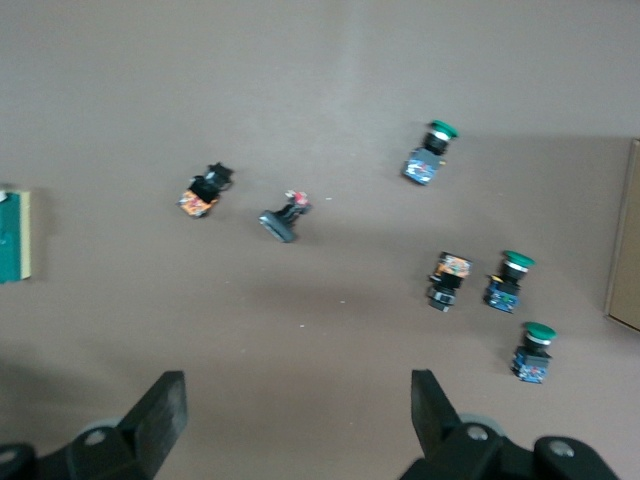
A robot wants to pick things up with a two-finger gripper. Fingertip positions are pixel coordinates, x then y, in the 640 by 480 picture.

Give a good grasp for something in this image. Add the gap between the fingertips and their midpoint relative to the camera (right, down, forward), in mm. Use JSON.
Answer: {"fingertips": [[479, 272], [525, 288]], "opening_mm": 69, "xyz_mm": [248, 54, 531]}

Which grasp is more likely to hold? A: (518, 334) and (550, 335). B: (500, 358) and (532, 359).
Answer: A

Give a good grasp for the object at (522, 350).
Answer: [[511, 347], [550, 352]]

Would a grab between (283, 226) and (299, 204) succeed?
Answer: No

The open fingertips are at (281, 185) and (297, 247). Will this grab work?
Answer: Yes

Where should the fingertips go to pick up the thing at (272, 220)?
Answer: [[262, 205], [302, 234]]

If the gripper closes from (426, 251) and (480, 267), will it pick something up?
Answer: Yes

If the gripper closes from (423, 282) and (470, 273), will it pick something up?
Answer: Yes

